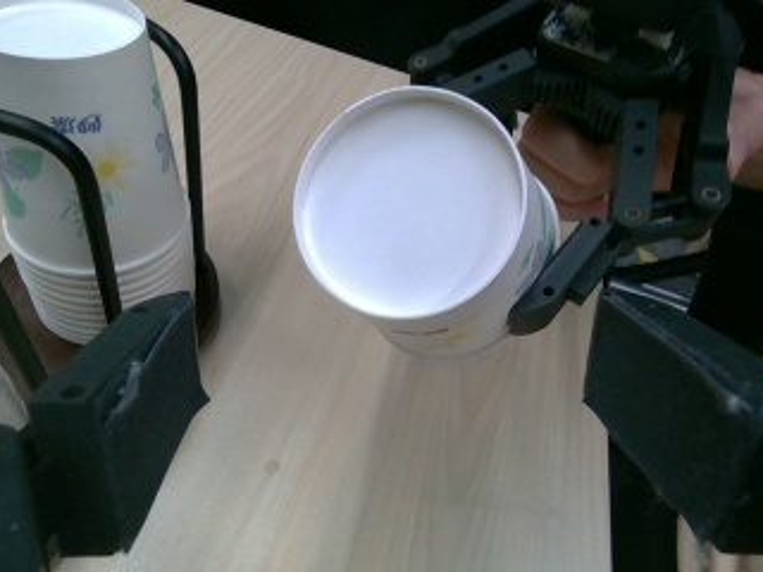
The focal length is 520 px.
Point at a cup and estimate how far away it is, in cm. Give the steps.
Position in the image: (430, 232)
Endpoints: (354, 309), (499, 123)
Apparent span = sqrt((499 - 354)^2 + (309 - 123)^2) = 236 px
Actual span: about 5.1 cm
Depth = focal length * actual span / apparent span = 520 * 5.1 / 236 = 11.2 cm
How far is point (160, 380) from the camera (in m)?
0.080
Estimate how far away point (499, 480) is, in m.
0.239
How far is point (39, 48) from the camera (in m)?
0.149
